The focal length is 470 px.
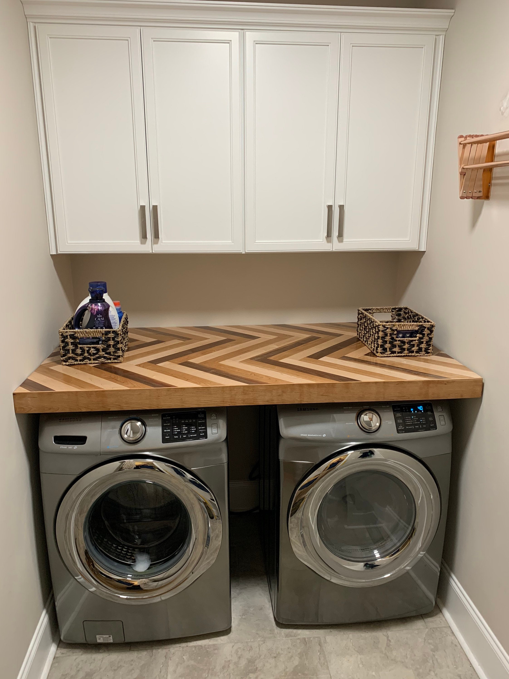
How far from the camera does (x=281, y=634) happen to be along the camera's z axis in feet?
6.17

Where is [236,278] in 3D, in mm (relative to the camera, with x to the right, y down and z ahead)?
(-90, -307, 2361)

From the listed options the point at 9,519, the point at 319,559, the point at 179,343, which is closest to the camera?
the point at 9,519

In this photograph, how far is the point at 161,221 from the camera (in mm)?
1966

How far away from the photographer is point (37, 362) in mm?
1790

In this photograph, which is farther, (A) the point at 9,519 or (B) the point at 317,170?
(B) the point at 317,170

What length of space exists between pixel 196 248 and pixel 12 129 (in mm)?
776

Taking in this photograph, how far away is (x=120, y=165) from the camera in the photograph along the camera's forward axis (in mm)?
1894

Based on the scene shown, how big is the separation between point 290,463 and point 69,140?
4.94ft

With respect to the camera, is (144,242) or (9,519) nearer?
(9,519)

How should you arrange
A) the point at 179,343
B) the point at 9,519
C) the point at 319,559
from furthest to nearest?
the point at 179,343, the point at 319,559, the point at 9,519

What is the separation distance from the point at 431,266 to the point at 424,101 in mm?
679

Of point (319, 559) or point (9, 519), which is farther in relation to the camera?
point (319, 559)

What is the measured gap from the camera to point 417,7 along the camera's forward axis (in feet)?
7.14

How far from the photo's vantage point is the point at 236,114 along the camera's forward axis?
1886 mm

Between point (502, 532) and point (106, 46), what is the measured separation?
2.25m

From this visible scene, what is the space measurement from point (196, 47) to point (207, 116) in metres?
0.24

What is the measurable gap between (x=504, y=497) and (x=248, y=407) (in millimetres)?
1290

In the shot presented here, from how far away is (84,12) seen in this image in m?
1.73

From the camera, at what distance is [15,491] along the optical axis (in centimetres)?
155

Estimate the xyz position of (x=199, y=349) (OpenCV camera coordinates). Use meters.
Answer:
(-0.23, 0.04, 2.01)

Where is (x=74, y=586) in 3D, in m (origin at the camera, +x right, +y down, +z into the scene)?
(-0.66, 0.91, 1.73)

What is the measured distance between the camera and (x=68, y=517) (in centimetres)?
163
